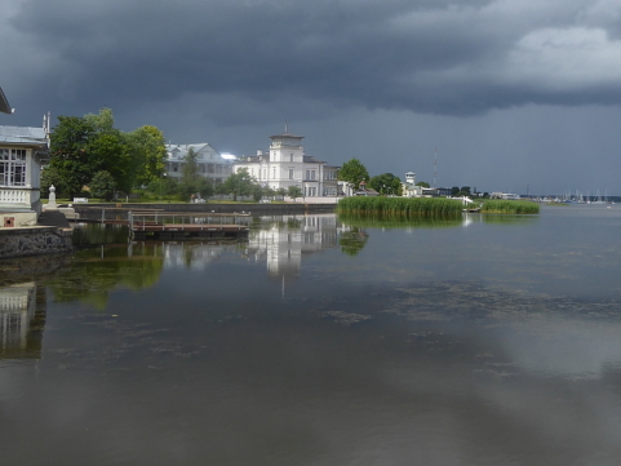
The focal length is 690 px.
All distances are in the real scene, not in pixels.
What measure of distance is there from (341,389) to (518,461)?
2.78 metres

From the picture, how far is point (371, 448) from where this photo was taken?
7.09 meters

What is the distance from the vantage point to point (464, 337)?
1250 centimetres

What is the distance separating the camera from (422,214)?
73.5 m

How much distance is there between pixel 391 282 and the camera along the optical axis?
19881mm

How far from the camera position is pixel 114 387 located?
8.81 metres

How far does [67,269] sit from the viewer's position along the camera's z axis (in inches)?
827

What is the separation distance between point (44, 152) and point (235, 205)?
37915mm

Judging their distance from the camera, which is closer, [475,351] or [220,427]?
[220,427]

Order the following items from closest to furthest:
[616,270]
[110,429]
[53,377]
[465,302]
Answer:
1. [110,429]
2. [53,377]
3. [465,302]
4. [616,270]

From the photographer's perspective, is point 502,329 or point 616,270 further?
point 616,270

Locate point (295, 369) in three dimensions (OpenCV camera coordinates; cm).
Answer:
(-23, 200, 1000)

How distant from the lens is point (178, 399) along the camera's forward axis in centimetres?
846

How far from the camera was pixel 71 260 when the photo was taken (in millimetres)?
23627

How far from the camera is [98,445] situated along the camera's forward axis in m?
6.93

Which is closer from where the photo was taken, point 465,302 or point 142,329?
point 142,329

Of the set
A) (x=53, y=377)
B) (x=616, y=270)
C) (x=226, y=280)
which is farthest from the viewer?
(x=616, y=270)

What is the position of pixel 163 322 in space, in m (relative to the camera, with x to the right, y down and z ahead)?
(-2.88, 1.74, 13.32)

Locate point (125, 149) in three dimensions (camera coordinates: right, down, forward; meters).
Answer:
(-17.44, -7.92, 64.45)

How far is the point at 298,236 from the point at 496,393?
30087 mm

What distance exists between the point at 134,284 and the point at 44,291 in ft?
8.16

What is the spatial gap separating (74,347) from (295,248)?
2046 centimetres

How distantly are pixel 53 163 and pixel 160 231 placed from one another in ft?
101
